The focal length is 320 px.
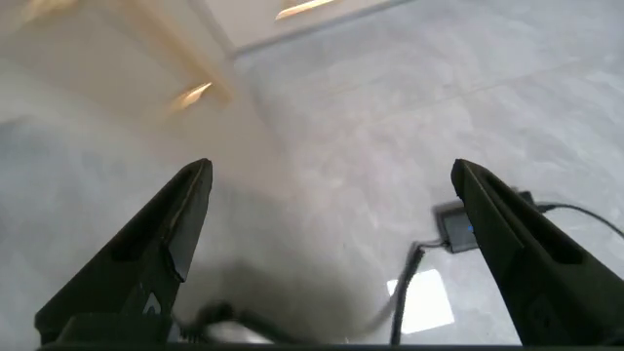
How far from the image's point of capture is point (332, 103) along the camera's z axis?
79.3 centimetres

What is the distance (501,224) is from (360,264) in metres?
0.68

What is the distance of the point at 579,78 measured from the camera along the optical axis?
0.71 m

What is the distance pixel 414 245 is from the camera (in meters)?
0.72

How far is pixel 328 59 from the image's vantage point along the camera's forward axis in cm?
80.9

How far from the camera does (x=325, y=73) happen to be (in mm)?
806

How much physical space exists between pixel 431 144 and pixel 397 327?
1.381ft

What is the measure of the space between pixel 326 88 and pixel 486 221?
2.443 feet

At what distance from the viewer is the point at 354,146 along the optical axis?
77.3cm

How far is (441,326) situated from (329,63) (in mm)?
667

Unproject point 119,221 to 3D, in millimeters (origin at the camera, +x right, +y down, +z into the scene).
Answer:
(-508, 127, 843)

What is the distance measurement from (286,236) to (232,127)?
313 mm

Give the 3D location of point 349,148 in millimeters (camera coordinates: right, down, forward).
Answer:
(94, -62, 774)

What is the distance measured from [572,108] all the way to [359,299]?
0.64 m

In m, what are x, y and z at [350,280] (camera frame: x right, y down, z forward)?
(0.092, 0.245, 0.732)

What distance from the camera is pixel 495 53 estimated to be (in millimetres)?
750

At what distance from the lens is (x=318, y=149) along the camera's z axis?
0.78 m

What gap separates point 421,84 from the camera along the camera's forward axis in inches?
30.21
